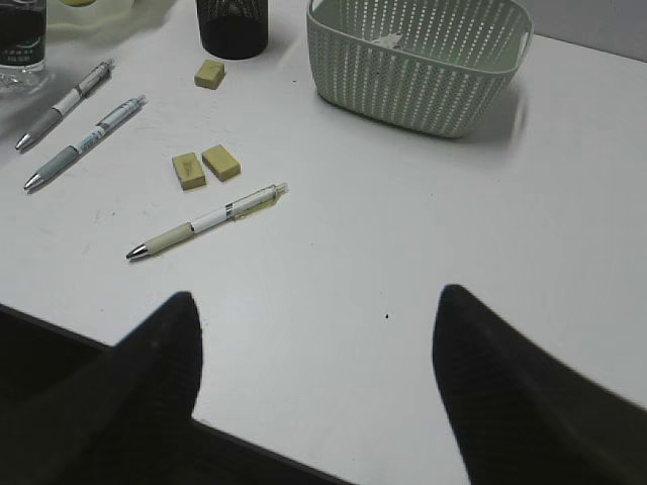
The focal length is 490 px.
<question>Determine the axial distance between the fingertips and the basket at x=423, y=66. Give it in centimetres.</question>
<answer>35.4 cm</answer>
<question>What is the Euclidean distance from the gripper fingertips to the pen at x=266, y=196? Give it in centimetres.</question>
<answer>32.5 cm</answer>
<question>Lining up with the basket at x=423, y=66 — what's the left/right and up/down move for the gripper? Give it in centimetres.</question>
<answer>right by 9.7 cm; up by 1.8 cm</answer>
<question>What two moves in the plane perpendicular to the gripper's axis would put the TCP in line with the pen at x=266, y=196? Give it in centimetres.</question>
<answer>left by 4.3 cm; down by 8.6 cm</answer>
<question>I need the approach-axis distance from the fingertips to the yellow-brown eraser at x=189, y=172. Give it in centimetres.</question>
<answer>32.2 cm</answer>
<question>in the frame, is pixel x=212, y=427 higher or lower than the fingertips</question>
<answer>lower</answer>
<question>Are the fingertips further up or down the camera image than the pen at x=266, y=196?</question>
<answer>down</answer>
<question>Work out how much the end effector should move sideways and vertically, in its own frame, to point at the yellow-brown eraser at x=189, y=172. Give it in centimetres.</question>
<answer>left by 11.0 cm; down by 6.7 cm</answer>
